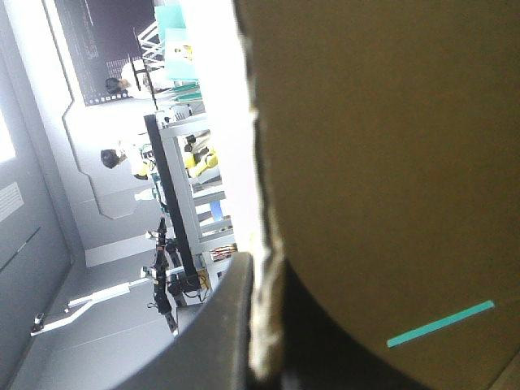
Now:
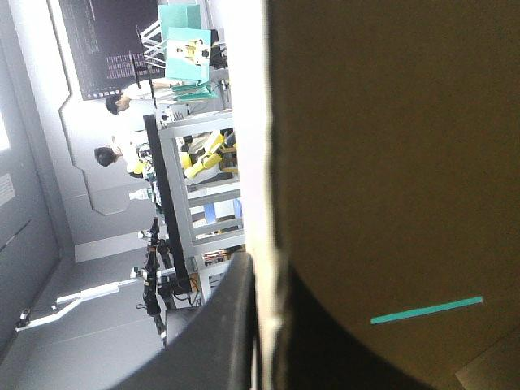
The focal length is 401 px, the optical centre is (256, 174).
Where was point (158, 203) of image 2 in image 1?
[163, 202]
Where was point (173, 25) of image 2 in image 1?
[170, 26]
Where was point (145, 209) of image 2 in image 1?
[152, 210]
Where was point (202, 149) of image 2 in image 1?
[205, 148]
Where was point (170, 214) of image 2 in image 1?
[175, 212]
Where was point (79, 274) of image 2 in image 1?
[90, 277]
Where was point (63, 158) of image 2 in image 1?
[69, 164]
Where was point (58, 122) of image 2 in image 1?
[61, 129]
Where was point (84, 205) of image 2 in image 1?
[91, 210]
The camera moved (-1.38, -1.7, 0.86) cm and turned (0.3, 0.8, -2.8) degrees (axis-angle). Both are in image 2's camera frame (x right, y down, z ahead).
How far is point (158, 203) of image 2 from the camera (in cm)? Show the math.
Same point in image 1: (163, 202)
Lens distortion: small
Corrected for the turn = (163, 202) rotated by (-0.3, -0.8, 2.8) degrees = (156, 199)
Parallax in y = 199 − 203 = -4 px, too small to triangulate
Depth ≈ 215.0 cm
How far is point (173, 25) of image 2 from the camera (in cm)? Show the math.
Same point in image 1: (170, 26)
Lens distortion: small
Corrected for the turn = (170, 26) rotated by (-0.3, -0.8, 2.8) degrees = (172, 24)
Parallax in x = 172 − 173 = -1 px, too small to triangulate
Depth ≈ 324.8 cm
